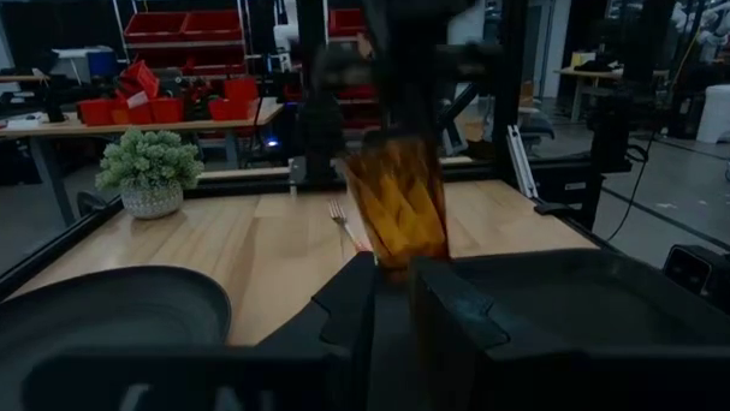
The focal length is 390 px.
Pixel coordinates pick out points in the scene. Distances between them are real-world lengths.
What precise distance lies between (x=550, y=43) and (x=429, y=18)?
556.1cm

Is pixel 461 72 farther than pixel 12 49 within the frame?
No

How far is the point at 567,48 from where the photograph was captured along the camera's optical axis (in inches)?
198.31

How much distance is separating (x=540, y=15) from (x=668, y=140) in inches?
91.01

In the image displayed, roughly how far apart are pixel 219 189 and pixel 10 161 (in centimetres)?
431.9

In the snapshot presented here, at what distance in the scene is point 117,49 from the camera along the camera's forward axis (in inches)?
177.99

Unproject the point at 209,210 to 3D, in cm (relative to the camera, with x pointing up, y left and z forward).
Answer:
(-1.0, 28.1, 70.1)

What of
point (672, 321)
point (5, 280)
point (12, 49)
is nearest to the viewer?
point (672, 321)

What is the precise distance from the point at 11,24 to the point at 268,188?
5.603 metres

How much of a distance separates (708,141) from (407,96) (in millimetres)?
5754

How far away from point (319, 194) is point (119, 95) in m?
2.024

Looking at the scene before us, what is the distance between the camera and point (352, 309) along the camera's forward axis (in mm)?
71

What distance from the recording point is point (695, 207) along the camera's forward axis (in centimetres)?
300.1

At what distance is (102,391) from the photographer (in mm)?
33

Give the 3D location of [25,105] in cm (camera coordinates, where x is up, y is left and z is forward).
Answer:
(68.3, 230.6, 260.7)

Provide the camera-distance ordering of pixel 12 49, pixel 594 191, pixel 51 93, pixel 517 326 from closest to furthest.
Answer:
pixel 517 326
pixel 594 191
pixel 51 93
pixel 12 49

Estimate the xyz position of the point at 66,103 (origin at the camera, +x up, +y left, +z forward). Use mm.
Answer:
(673, 1975, 2541)

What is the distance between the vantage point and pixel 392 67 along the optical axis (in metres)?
0.354

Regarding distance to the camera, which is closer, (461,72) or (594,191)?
(461,72)

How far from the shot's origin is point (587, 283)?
41.2 centimetres

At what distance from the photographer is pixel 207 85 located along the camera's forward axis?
236.5 centimetres

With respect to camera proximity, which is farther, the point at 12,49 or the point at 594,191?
the point at 12,49

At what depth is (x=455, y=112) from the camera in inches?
30.59
